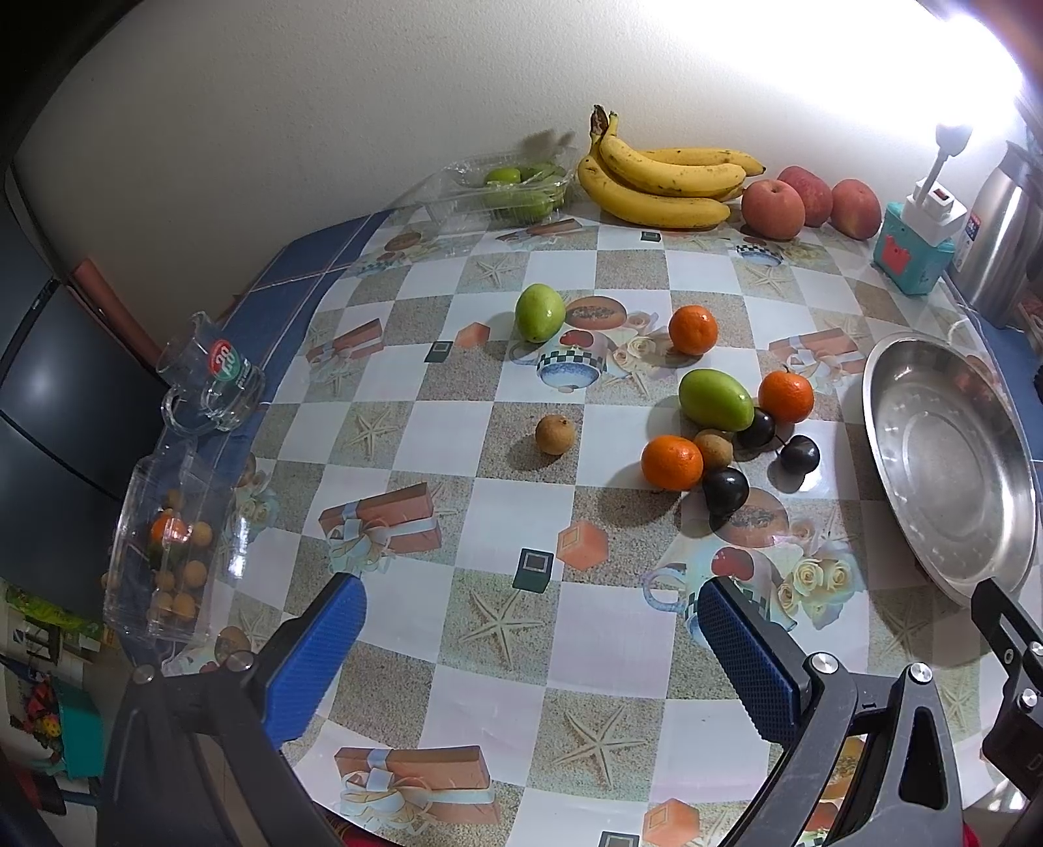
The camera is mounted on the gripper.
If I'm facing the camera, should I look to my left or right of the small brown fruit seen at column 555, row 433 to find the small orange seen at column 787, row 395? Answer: Left
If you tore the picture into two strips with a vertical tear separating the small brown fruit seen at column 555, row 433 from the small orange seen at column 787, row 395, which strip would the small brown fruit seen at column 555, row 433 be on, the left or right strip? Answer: Left
